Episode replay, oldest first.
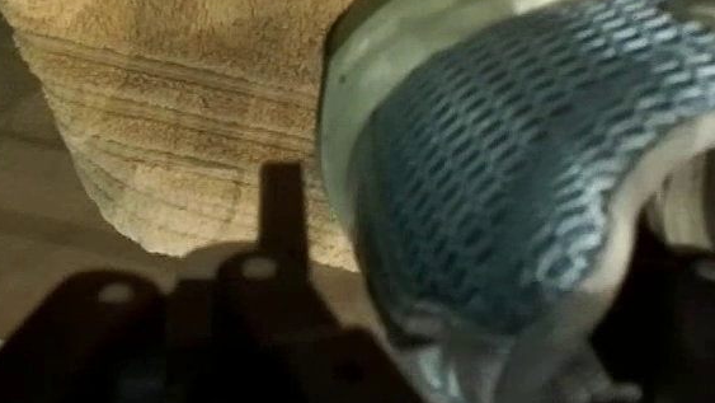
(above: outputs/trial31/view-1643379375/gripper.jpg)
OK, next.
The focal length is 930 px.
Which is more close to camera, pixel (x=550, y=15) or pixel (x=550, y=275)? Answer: pixel (x=550, y=275)
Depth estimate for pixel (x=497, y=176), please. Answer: roughly 0.138 m
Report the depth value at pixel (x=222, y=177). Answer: roughly 0.390 m
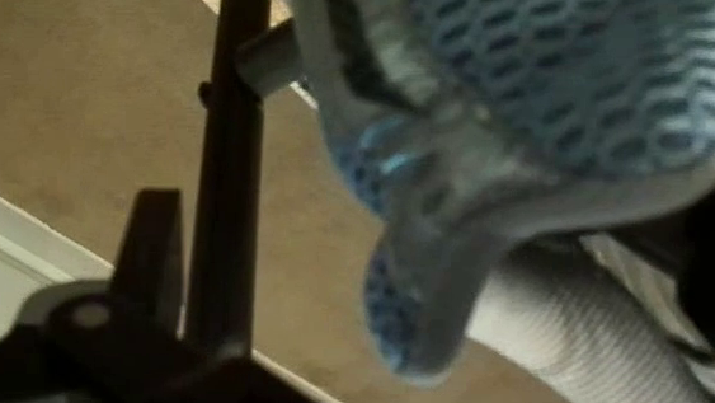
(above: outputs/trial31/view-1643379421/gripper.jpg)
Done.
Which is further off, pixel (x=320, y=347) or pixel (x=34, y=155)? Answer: pixel (x=320, y=347)
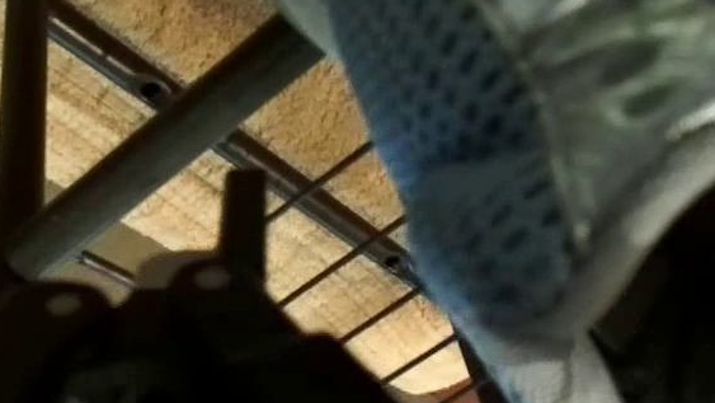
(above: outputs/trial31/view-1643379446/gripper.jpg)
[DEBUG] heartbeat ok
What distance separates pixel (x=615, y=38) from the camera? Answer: roughly 0.099 m
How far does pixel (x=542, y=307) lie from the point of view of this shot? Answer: roughly 0.103 m
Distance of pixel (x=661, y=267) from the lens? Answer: roughly 0.142 m
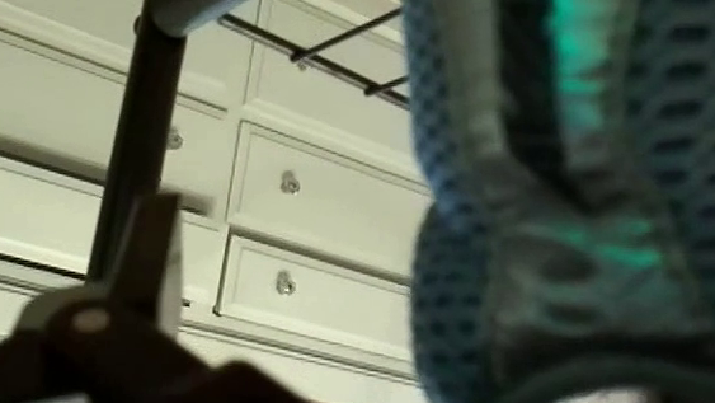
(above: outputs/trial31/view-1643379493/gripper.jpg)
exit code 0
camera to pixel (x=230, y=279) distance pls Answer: roughly 1.616 m
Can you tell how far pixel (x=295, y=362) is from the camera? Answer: roughly 1.673 m
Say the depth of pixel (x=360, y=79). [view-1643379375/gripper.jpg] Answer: roughly 0.166 m
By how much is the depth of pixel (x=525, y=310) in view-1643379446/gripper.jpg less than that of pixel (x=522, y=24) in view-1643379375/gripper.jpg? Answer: 0.049 m
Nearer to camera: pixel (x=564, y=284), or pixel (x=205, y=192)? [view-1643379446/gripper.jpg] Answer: pixel (x=564, y=284)
